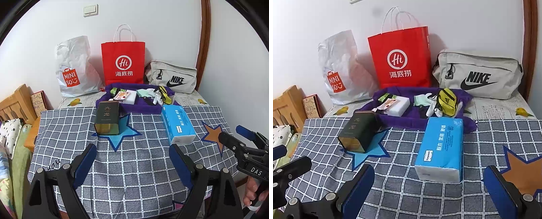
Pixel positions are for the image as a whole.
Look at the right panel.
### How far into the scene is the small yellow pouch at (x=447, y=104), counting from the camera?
42.8 cm

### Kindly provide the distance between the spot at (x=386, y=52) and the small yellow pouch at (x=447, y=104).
33.5 cm

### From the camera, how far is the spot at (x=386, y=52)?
57.6 cm

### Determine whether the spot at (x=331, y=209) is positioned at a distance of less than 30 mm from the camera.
No

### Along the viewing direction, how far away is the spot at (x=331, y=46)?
50.4 cm

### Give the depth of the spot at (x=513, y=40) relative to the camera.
52.5 cm

